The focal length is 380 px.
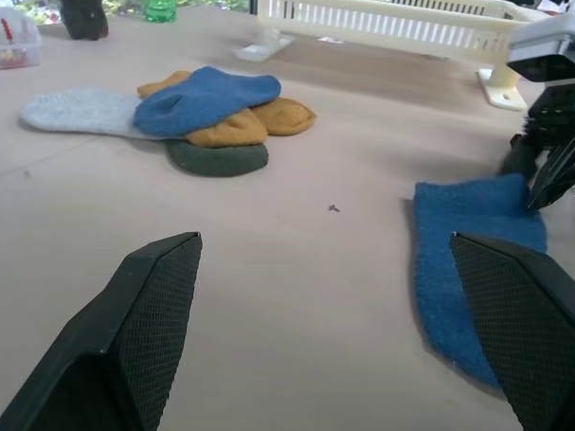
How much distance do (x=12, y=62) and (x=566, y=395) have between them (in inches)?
21.18

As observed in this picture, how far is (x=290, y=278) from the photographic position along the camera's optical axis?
19.8cm

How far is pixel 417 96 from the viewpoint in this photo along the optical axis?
0.46 metres

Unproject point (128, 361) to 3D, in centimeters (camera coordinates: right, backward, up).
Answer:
(-2.6, -6.1, -2.4)

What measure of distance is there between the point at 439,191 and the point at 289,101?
7.10 inches

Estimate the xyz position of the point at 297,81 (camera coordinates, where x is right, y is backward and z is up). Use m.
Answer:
(0.013, -0.467, 0.168)

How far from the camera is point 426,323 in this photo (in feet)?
0.58

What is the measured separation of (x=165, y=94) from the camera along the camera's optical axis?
0.32 m

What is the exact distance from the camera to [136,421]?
63 millimetres

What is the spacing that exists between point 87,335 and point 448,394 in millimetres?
146

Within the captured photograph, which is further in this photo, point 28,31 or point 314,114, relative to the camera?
point 28,31

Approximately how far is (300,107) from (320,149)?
0.219ft

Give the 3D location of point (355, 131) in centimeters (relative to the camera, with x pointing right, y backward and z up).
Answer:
(6.5, -35.5, 8.1)

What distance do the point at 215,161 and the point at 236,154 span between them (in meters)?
0.02

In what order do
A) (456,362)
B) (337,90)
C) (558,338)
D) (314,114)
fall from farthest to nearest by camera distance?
(337,90)
(314,114)
(456,362)
(558,338)

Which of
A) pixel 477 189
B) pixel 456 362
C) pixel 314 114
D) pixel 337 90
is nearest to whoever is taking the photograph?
pixel 456 362

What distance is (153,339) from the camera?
70mm

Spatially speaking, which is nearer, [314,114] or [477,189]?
[477,189]

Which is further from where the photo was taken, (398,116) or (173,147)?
(398,116)

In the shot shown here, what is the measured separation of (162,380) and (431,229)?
0.655 feet

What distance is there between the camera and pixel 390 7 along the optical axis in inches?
15.90

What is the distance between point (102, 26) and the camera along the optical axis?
53.7 centimetres

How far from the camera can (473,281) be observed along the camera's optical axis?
9.0 centimetres
